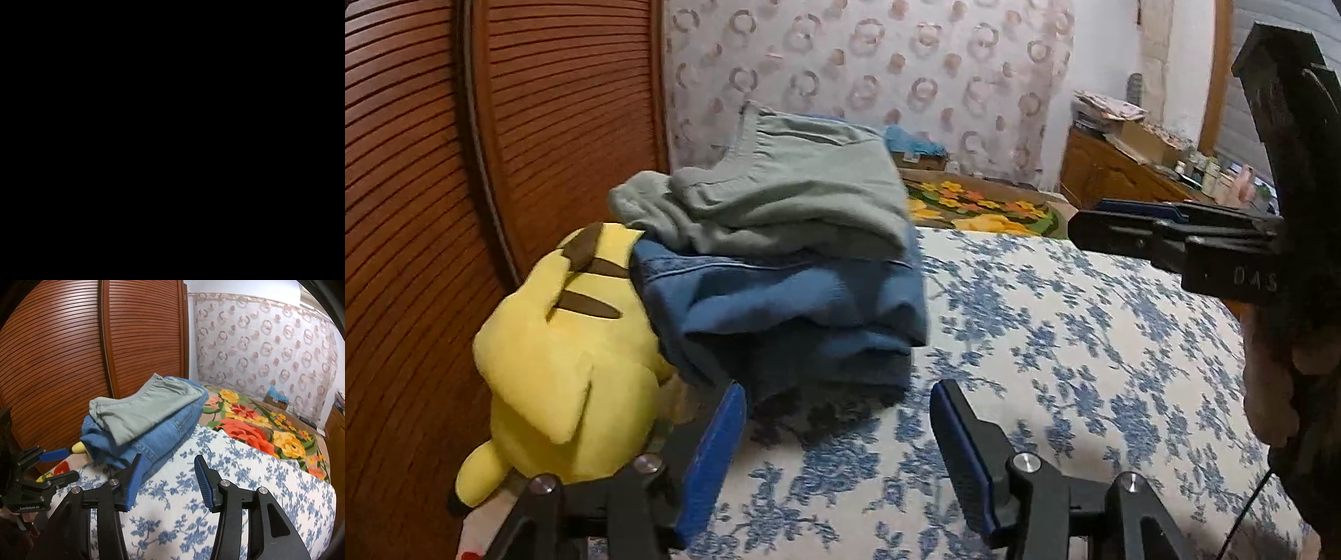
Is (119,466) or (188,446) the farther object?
(188,446)

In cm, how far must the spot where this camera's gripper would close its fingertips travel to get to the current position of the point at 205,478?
4.8

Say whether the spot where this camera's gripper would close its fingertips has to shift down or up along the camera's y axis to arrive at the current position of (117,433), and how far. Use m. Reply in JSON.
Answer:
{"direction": "up", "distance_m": 0.021}

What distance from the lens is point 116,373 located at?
70.9cm

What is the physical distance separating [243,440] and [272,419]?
1.528ft

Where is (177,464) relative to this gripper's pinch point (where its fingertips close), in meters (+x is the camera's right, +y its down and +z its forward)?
(0.017, 0.053, 0.148)

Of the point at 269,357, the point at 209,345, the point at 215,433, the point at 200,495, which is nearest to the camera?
the point at 200,495

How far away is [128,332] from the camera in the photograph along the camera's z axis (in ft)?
2.110

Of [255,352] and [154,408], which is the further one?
[255,352]

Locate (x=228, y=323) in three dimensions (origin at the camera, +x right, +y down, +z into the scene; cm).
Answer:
(83.6, -139.2, 133.8)

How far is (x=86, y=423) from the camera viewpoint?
23.0cm

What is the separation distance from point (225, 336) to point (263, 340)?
0.566 metres

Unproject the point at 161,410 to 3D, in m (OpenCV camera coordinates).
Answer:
(-0.014, -0.022, 0.239)

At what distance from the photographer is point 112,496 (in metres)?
0.065

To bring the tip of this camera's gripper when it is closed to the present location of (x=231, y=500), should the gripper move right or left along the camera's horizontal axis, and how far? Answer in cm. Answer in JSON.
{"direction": "right", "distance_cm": 3.5}

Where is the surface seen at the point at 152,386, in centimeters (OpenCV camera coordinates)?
(-4.0, -9.2, 32.5)

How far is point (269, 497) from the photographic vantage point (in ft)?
0.182

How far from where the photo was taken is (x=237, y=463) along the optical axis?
0.263m

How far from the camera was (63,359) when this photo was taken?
1.491 ft

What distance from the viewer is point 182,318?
34.84 inches

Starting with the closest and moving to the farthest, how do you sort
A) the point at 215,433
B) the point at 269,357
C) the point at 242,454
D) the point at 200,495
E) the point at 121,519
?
the point at 121,519 < the point at 200,495 < the point at 242,454 < the point at 215,433 < the point at 269,357

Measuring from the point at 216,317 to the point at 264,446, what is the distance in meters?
1.841

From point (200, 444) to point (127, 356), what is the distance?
69.0 cm

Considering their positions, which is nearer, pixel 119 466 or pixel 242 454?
pixel 119 466

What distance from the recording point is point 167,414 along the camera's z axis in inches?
9.31

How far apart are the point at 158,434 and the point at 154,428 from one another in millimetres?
12

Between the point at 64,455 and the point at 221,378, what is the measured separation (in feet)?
6.964
